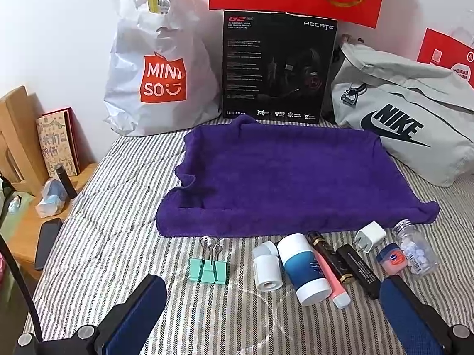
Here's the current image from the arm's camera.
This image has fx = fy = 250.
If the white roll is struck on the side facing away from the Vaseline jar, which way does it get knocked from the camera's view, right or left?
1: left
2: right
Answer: 2
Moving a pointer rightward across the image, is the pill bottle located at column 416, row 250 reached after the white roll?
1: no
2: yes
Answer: 2
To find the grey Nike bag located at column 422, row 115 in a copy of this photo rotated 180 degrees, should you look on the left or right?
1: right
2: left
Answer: 2
